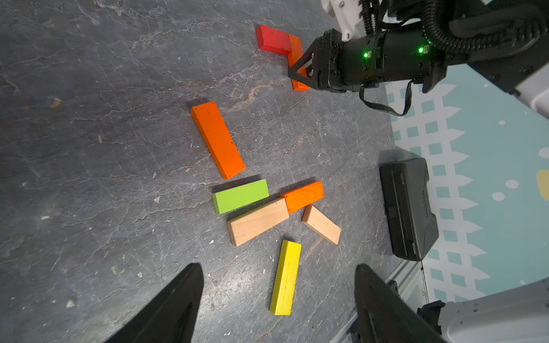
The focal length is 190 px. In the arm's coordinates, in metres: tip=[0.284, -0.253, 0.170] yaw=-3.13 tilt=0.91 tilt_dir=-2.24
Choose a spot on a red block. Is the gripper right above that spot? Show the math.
Red block: at (273, 41)
Spot straight below the gripper: (190, 237)
Offset right in the image ≈ 0.100 m
Offset up in the image ≈ 0.278 m
Image right, in the arm's axes = (cos(yaw), sin(yaw)) = (cos(-3.13), sin(-3.13)) = (-1.000, -0.012)
Image up, in the arm's axes = (-sin(yaw), cos(yaw)) = (0.012, -1.000)
Move = offset right × image right + offset up × image up = 0.100 × (-1.000, -0.012) + 0.278 × (0.012, -1.000) = (-0.097, -0.279) m
Goal = tip + move = (0.284, -0.253) + (-0.097, -0.279) = (0.187, -0.532) m
Distance to move = √((-0.097)² + (-0.279)²) = 0.295 m
Lined up (within 0.02 m)? 0.295 ≥ 0.02, so no
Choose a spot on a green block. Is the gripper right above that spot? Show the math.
Green block: at (229, 199)
Spot straight below the gripper: (190, 237)
Offset right in the image ≈ 0.039 m
Offset up in the image ≈ 0.040 m
Image right, in the arm's axes = (cos(yaw), sin(yaw)) = (cos(-3.13), sin(-3.13)) = (-1.000, -0.012)
Image up, in the arm's axes = (-sin(yaw), cos(yaw)) = (0.012, -1.000)
Move = offset right × image right + offset up × image up = 0.039 × (-1.000, -0.012) + 0.040 × (0.012, -1.000) = (-0.039, -0.040) m
Goal = tip + move = (0.284, -0.253) + (-0.039, -0.040) = (0.245, -0.293) m
Distance to move = √((-0.039)² + (-0.040)²) = 0.056 m
Lined up (within 0.02 m)? 0.056 ≥ 0.02, so no
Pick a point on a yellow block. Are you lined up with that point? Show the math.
Yellow block: at (288, 261)
Spot straight below the gripper: (190, 237)
Offset right in the image ≈ 0.135 m
Offset up in the image ≈ -0.043 m
Image right, in the arm's axes = (cos(yaw), sin(yaw)) = (cos(-3.13), sin(-3.13)) = (-1.000, -0.012)
Image up, in the arm's axes = (-sin(yaw), cos(yaw)) = (0.012, -1.000)
Move = offset right × image right + offset up × image up = 0.135 × (-1.000, -0.012) + (-0.043) × (0.012, -1.000) = (-0.136, 0.041) m
Goal = tip + move = (0.284, -0.253) + (-0.136, 0.041) = (0.148, -0.212) m
Distance to move = √((-0.136)² + 0.041²) = 0.142 m
Lined up (within 0.02 m)? 0.142 ≥ 0.02, so no
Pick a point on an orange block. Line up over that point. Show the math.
Orange block: at (206, 116)
Spot straight below the gripper: (190, 237)
Offset right in the image ≈ 0.005 m
Offset up in the image ≈ 0.130 m
Image right, in the arm's axes = (cos(yaw), sin(yaw)) = (cos(-3.13), sin(-3.13)) = (-1.000, -0.012)
Image up, in the arm's axes = (-sin(yaw), cos(yaw)) = (0.012, -1.000)
Move = offset right × image right + offset up × image up = 0.005 × (-1.000, -0.012) + 0.130 × (0.012, -1.000) = (-0.003, -0.130) m
Goal = tip + move = (0.284, -0.253) + (-0.003, -0.130) = (0.281, -0.383) m
Distance to move = √((-0.003)² + (-0.130)²) = 0.130 m
Already lined up (within 0.02 m)? 0.130 ≥ 0.02, so no
